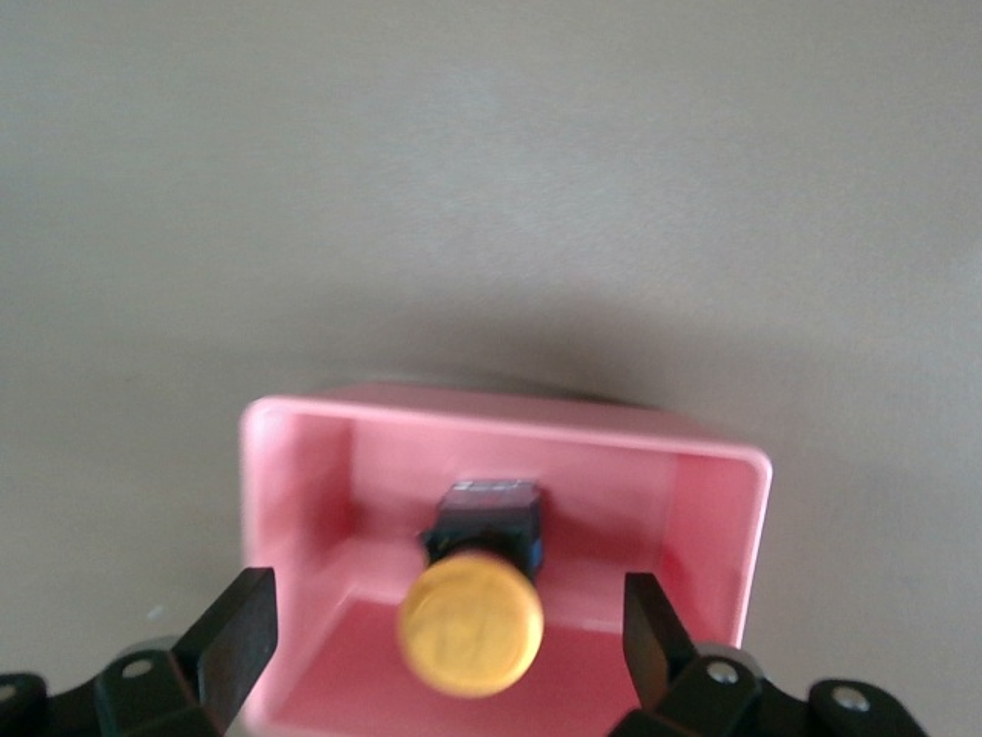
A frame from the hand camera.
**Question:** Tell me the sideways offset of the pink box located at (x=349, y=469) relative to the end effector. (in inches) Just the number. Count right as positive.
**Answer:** -1.8

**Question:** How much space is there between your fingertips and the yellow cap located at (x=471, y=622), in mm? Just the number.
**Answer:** 10

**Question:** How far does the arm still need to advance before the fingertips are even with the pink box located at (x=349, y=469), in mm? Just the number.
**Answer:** 76

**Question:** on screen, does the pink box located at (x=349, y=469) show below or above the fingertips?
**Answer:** above

